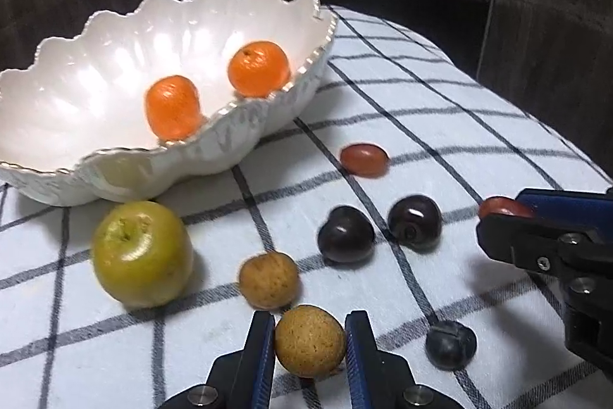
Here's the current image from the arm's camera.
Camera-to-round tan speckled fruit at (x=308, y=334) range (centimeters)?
10.7 cm
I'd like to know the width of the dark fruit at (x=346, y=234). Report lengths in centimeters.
2.6 cm
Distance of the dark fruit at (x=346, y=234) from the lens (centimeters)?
17.5 cm
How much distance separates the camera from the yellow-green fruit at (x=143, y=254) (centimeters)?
14.9 cm
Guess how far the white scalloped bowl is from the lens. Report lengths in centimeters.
27.2 cm
